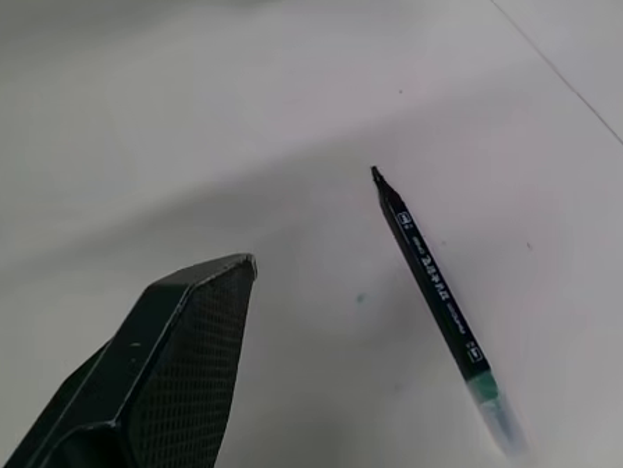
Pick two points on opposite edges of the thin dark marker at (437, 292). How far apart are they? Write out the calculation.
True size ≈ 13.9 cm
Edges: (377, 167), (514, 449)
Size in pixels = √((514 - 377)² + (449 - 167)²) = 314 px
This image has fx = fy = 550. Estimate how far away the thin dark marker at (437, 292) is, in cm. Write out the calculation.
Depth = focal length × true size / size in pixels = 550 × 13.9 / 314 = 24.3 cm
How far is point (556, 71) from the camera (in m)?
0.360
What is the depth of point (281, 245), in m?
0.231
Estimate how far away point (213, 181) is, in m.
0.236
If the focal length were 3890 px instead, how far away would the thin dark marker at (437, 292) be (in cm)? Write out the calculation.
Depth = focal length × true size / size in pixels = 3890 × 13.9 / 314 = 172.2 cm
